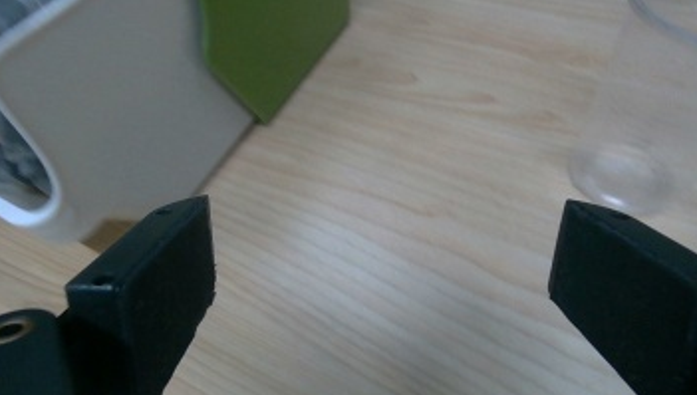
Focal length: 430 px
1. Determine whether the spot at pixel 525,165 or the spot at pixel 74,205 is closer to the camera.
spot at pixel 74,205
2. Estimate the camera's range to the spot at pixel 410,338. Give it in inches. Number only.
7.0
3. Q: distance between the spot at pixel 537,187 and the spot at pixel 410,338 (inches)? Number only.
4.1
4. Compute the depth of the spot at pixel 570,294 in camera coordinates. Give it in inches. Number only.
3.5
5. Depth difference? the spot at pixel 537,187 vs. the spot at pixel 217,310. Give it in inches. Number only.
1.2
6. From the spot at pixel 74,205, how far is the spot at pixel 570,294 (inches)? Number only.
6.5
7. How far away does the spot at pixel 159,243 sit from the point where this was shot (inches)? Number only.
2.8
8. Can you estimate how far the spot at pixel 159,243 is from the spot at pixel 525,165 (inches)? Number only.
8.0
